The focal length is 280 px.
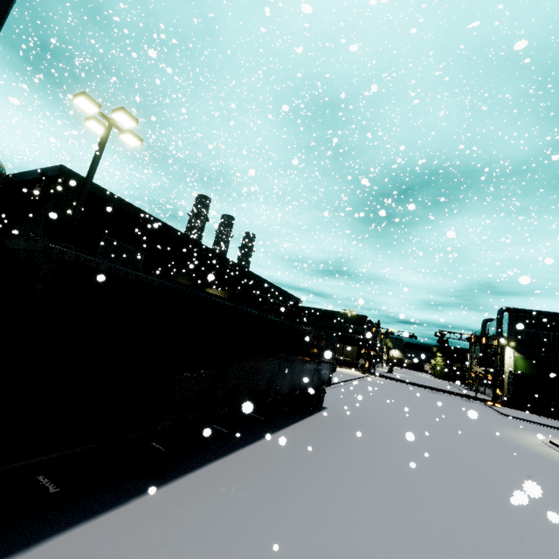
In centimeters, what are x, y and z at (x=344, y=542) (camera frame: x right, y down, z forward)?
(119, 483, 512)

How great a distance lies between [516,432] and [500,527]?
20.0 m

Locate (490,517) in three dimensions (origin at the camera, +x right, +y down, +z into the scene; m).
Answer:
(5.48, 6.18, 7.26)

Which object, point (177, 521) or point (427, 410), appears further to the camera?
point (427, 410)

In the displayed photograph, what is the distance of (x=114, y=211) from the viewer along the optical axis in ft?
70.4

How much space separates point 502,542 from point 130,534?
7.74 meters

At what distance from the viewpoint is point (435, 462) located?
10.6m

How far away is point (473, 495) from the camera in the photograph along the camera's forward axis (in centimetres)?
838

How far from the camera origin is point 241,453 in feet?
25.9

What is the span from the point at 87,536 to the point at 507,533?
8.94 m

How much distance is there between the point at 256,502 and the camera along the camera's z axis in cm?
578

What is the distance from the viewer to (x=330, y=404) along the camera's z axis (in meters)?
17.1

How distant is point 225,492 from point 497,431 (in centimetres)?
2317

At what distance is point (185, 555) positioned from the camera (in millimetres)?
4141

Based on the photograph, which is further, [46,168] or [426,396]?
[426,396]

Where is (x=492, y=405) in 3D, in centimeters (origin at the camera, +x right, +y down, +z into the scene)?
(2782, 1651, 3656)

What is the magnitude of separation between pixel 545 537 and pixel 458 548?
319 cm

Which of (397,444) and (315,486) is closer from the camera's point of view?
(315,486)

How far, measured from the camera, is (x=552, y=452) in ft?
55.9

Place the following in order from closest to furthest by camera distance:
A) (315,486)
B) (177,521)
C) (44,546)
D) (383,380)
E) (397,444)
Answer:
(44,546) < (177,521) < (315,486) < (397,444) < (383,380)

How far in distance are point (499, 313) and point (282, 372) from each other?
5479cm

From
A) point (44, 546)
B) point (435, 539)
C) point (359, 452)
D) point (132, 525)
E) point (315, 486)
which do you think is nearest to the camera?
point (44, 546)

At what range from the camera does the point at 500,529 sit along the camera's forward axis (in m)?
6.75
